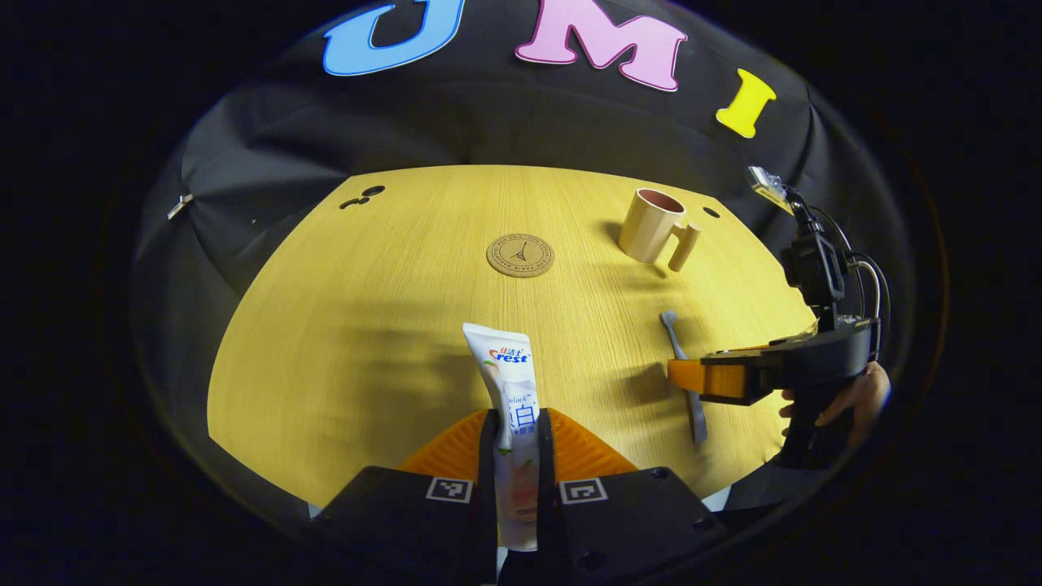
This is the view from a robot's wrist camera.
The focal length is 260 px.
Input: What's the grasp width for the coaster at (521, 255)? (Unit: cm)
Output: About 9.0 cm
Input: The coaster at (521, 255) from the toothpaste at (511, 407), distance? (Unit: cm)
Output: About 25.3 cm
Input: How far from the camera would you say the toothpaste at (511, 407) is? (Unit: cm)
Output: About 12.1 cm
